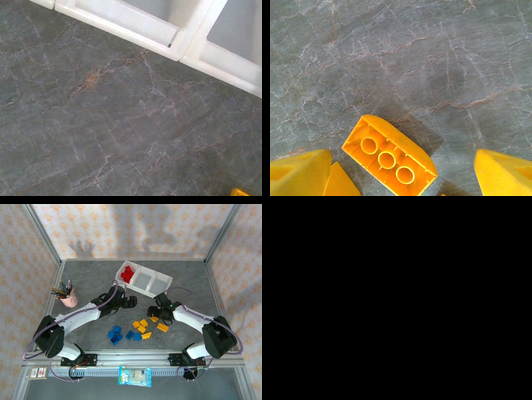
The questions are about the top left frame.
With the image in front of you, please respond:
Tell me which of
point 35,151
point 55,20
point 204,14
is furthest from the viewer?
point 55,20

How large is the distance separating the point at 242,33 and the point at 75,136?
247 mm

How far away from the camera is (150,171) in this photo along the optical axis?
23.8cm

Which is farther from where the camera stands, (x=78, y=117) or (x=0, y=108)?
(x=78, y=117)

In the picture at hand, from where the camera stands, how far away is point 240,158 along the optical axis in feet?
0.92

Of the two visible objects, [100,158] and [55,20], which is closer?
[100,158]

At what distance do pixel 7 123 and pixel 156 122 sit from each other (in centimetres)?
13.1

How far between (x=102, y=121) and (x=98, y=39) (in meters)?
0.08

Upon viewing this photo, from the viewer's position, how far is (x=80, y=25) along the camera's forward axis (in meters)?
0.26

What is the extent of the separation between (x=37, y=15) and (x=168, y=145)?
0.17 m

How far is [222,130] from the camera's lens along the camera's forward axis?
0.923 feet

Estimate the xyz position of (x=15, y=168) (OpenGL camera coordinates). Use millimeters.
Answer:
(-89, -55, -200)

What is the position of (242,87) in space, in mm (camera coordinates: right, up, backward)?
(116, 11, -273)

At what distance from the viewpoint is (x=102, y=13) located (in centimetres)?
22.8

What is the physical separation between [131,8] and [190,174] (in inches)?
6.39

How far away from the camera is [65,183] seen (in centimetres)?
21.0

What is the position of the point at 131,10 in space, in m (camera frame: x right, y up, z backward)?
(0.001, 0.075, -0.229)

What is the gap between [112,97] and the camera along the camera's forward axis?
24.8 centimetres

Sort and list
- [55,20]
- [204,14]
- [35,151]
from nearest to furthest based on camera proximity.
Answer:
[35,151] → [204,14] → [55,20]

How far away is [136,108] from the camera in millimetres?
253

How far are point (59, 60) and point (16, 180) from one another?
108 millimetres

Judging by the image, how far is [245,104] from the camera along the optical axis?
0.30 m

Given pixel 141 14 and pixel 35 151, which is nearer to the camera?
pixel 35 151
